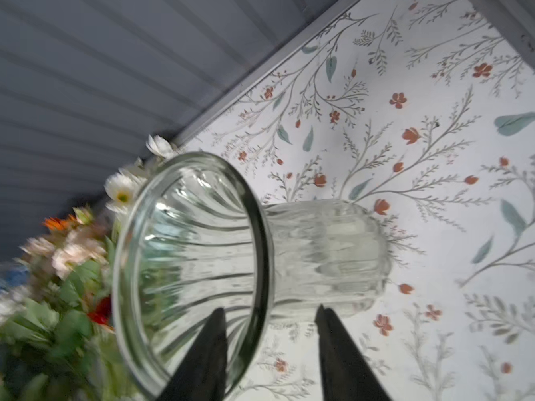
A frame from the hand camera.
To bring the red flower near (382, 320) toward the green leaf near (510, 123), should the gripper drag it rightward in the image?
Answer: Yes
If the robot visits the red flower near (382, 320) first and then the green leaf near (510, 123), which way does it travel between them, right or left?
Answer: Right
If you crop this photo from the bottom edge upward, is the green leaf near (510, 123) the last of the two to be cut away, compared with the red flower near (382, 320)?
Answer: Yes
